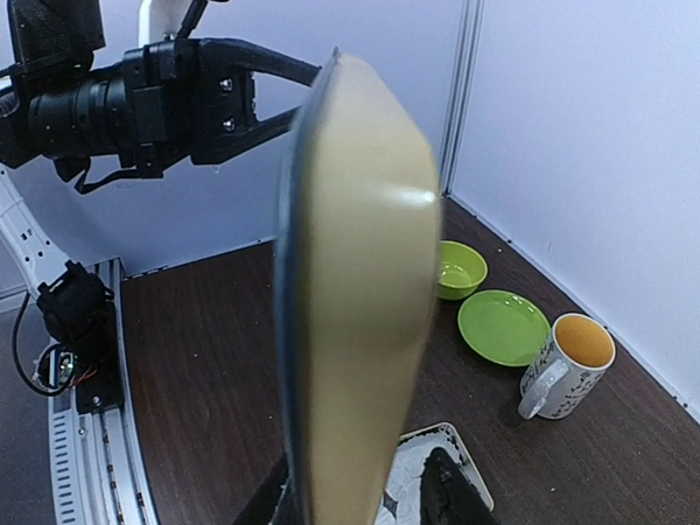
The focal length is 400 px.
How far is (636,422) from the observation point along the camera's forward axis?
0.43m

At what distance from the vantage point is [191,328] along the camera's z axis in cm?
54.5

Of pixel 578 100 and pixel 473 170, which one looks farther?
pixel 473 170

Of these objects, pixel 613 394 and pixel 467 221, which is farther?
pixel 467 221

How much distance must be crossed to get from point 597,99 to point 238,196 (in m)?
0.65

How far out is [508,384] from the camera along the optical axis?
0.50 metres

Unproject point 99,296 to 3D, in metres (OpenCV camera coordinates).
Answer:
(-0.312, 0.044, 0.425)

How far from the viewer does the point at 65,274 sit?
392mm

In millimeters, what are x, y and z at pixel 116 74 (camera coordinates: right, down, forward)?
(-131, -104, 177)

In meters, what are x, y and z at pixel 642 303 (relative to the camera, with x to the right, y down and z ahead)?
(0.481, 0.071, 0.528)

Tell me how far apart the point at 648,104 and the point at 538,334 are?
0.40m

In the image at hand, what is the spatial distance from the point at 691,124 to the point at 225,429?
738mm

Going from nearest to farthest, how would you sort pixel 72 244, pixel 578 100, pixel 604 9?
pixel 604 9 → pixel 578 100 → pixel 72 244

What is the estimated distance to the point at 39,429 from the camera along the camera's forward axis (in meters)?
0.38

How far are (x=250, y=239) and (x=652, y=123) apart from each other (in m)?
0.74

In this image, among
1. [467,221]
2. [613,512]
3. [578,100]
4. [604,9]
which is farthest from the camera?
[467,221]

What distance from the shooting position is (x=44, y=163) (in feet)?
1.59

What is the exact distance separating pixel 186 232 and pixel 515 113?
26.06 inches

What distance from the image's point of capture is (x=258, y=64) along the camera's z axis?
170mm

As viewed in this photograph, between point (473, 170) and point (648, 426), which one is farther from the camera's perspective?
point (473, 170)

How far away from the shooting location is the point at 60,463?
35.0cm

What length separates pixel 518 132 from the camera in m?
0.69

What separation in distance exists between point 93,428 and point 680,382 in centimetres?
86.9
